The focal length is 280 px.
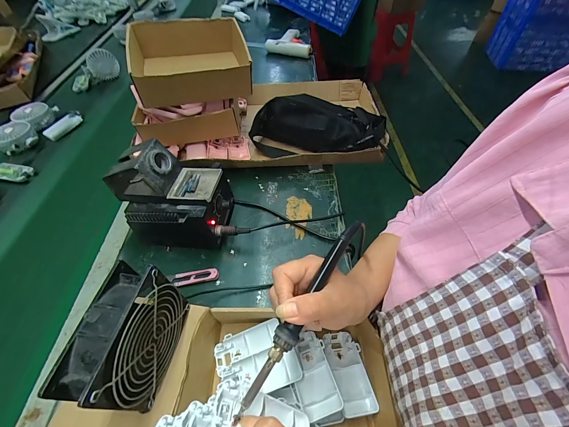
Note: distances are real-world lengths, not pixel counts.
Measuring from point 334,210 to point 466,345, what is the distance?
345mm

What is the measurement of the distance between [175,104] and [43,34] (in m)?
1.271

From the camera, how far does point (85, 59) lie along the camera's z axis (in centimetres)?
89.6

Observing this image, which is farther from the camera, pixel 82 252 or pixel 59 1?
pixel 59 1

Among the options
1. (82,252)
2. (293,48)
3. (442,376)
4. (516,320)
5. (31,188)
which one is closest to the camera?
(516,320)

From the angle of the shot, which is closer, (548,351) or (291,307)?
(548,351)

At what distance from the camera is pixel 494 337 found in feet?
0.633

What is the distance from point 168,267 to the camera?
1.547 feet

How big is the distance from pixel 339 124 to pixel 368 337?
41.5 cm

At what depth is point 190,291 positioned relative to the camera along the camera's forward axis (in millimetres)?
437

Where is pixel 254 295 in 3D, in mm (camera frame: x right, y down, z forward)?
(-48, 129, 432)

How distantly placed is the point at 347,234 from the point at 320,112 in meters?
0.405

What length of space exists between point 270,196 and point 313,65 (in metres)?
0.622

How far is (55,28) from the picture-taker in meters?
1.232

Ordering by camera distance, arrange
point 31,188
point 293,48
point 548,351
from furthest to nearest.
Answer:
point 293,48 > point 31,188 > point 548,351

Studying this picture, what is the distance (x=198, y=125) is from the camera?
576mm

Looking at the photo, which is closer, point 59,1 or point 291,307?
point 291,307

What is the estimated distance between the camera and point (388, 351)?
0.274m

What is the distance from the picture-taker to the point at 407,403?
0.769 ft

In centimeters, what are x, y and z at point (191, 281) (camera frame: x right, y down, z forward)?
(-14.8, 10.8, 44.1)

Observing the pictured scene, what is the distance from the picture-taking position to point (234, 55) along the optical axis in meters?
0.627

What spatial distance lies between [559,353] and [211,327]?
33.4cm

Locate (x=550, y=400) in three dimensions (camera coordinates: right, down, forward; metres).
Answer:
(0.153, 0.108, 0.158)
